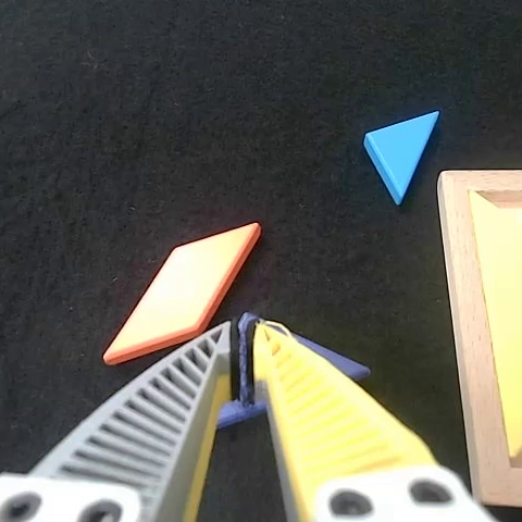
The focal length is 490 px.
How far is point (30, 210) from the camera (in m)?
0.22
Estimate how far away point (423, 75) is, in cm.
22.6
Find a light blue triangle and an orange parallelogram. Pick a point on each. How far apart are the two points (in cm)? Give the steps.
Light blue triangle: pixel (402, 150), depth ≈ 20.4 cm
Orange parallelogram: pixel (185, 288), depth ≈ 18.6 cm
Gap across the image ≈ 10.3 cm
Depth gap = 20.4 - 18.6 = 1.8 cm
Straight-line distance = √(gap across the image² + depth gap²) = √(10.3² + 1.8²) = 10.5 cm
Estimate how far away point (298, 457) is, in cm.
9.0
